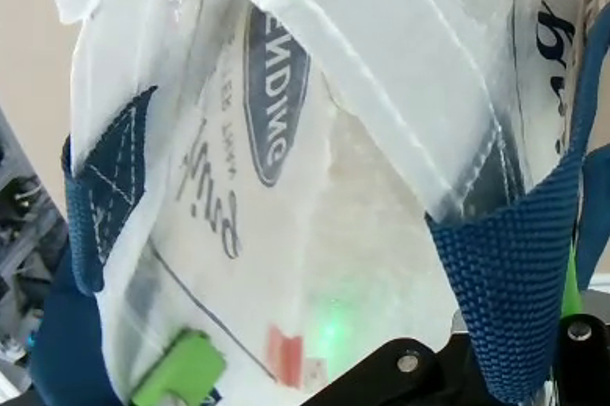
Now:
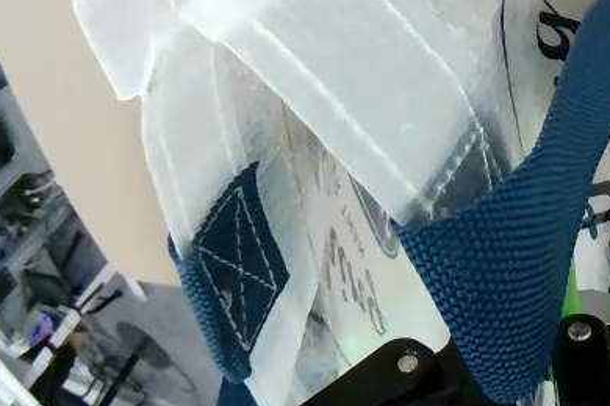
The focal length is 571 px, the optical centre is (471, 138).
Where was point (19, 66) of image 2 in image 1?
out of view
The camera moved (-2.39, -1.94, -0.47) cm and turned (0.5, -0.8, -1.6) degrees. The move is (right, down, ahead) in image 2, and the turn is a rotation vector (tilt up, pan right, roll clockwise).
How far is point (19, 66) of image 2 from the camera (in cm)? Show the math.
Same point in image 1: out of view, so can't triangulate
Estimated depth: about 51.2 cm
